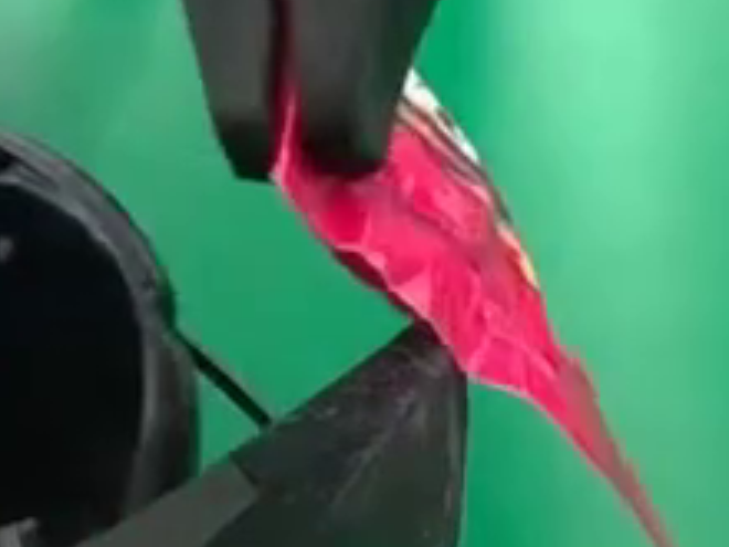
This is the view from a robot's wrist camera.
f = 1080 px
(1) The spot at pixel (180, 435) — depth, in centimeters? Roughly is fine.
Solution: 15 cm
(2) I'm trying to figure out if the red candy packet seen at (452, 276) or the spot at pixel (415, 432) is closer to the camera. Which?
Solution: The spot at pixel (415, 432)
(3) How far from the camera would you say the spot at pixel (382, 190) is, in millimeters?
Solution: 103 mm
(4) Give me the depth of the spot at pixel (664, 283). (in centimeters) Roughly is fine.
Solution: 33 cm
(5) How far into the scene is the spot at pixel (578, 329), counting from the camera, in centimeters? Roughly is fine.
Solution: 33 cm
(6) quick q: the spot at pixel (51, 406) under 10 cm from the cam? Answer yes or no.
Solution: No
